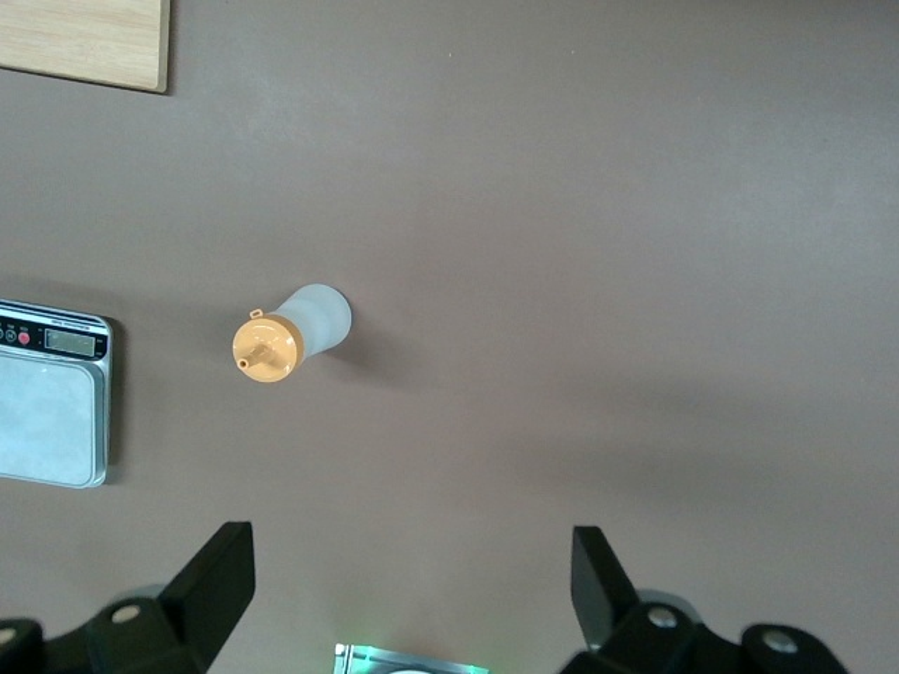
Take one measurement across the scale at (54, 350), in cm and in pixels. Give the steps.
Physical size ≈ 19.7 cm
Edge pixels: (56, 309), (56, 485)
Size in pixels = 485 - 309 = 176 px
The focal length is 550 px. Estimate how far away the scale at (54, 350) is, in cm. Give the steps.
Distance = focal length × physical size / size in pixels = 550 × 19.7 / 176 = 61.6 cm
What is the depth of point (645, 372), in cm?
58.7
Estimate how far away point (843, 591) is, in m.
0.63
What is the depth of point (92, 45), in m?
0.53
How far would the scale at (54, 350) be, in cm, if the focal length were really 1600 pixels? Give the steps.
Distance = focal length × physical size / size in pixels = 1600 × 19.7 / 176 = 179.1 cm
